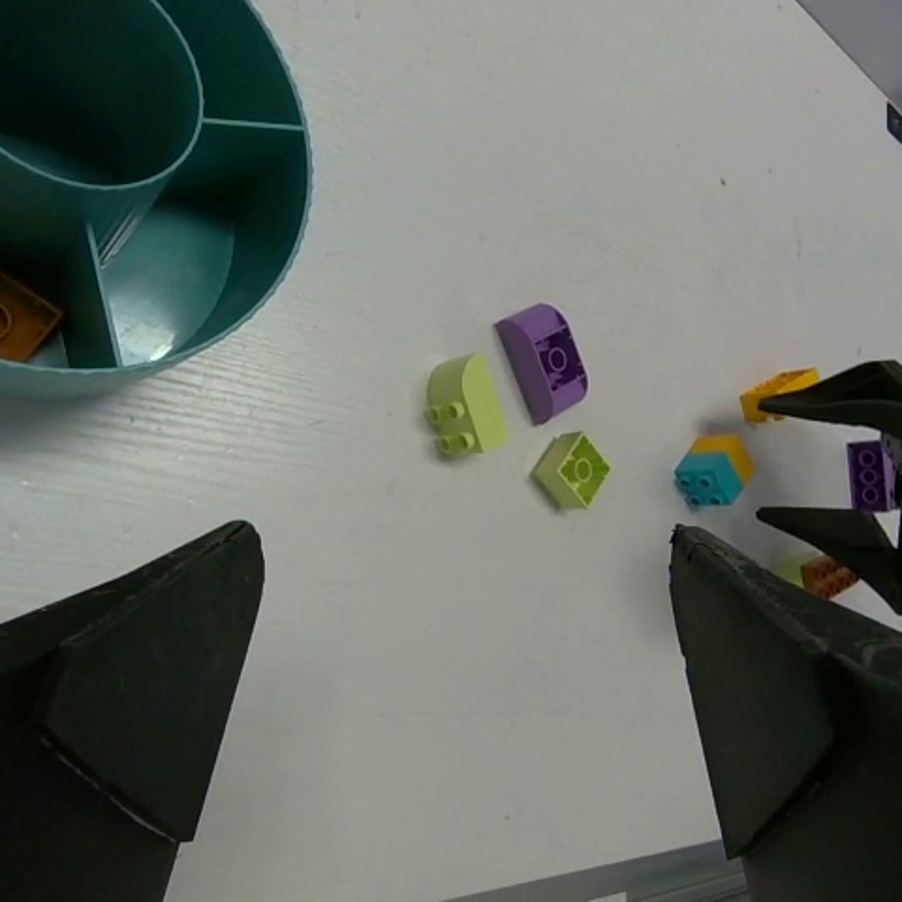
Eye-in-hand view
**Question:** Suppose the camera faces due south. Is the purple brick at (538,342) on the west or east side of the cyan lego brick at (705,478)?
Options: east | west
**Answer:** east

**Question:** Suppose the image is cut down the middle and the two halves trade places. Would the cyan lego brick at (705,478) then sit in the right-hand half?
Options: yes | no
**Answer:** no

